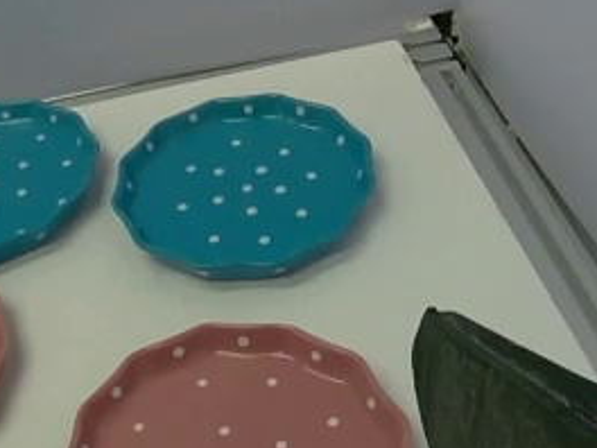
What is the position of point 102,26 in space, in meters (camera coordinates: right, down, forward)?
(-0.174, -0.176, 0.774)

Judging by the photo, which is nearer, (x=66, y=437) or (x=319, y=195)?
(x=66, y=437)

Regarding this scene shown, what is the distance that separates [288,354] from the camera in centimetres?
55.8

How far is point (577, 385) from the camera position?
112 millimetres

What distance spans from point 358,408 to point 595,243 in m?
0.24

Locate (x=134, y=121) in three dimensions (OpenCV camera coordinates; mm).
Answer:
(-143, -89, 763)

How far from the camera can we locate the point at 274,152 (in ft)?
2.30

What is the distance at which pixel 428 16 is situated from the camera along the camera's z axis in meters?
0.85

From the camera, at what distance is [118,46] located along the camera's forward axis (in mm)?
793

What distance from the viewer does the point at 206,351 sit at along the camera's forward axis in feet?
1.84

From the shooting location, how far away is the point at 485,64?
805mm

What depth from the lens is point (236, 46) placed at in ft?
2.70

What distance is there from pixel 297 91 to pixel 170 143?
0.405ft

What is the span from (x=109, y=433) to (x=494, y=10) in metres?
0.47

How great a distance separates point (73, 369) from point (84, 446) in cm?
7.2

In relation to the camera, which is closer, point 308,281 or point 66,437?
point 66,437

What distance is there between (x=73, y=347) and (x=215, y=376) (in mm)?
104

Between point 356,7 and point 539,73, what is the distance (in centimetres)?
19.5

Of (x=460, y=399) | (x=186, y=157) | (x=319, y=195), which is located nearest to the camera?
(x=460, y=399)

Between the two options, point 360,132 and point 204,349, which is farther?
point 360,132

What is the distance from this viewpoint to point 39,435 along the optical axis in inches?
21.05

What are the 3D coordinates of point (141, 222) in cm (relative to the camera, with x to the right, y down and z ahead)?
(-11.7, -0.1, 65.4)

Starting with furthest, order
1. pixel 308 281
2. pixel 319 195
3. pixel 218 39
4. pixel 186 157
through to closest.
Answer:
pixel 218 39 > pixel 186 157 > pixel 319 195 > pixel 308 281
